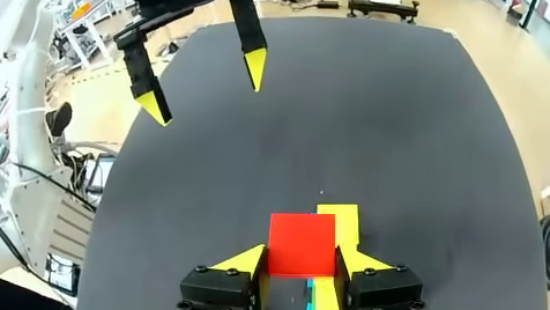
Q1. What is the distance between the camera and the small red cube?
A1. 10.3 cm

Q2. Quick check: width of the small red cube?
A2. 2.9 cm

